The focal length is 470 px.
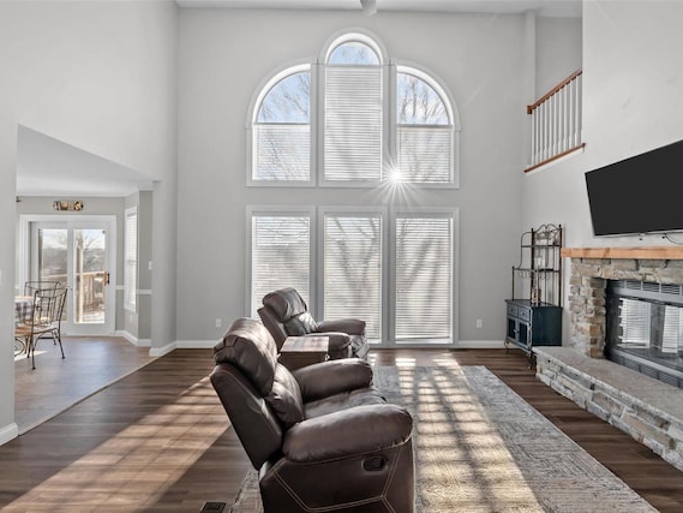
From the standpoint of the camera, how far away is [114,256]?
777cm

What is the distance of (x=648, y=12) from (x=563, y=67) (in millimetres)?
2992

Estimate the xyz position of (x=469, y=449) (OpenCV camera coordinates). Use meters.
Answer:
(0.88, 1.33, 3.23)

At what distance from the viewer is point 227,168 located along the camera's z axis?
6.73 metres

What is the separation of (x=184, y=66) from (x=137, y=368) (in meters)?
4.16

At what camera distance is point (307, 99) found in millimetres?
6788

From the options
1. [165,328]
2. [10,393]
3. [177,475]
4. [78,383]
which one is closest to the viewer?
[177,475]

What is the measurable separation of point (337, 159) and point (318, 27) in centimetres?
189

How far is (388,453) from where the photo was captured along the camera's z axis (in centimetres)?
205

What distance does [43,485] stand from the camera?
280 cm

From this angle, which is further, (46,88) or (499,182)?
(499,182)

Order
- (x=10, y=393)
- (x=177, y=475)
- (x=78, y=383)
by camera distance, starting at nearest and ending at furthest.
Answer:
1. (x=177, y=475)
2. (x=10, y=393)
3. (x=78, y=383)

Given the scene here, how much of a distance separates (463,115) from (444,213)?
1.43 meters

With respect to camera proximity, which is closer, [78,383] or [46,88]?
[46,88]

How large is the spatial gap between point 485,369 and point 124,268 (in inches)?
227

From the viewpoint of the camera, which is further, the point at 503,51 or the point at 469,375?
the point at 503,51

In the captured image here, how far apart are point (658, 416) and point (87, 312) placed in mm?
7845

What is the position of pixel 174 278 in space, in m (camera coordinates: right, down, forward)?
(-2.35, 0.30, 6.70)

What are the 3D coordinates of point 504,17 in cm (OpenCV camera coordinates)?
(235, -343, 674)

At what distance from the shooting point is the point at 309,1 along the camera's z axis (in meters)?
6.51

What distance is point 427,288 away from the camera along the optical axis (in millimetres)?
6719

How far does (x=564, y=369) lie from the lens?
439cm

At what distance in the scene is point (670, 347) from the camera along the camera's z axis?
3.78 meters
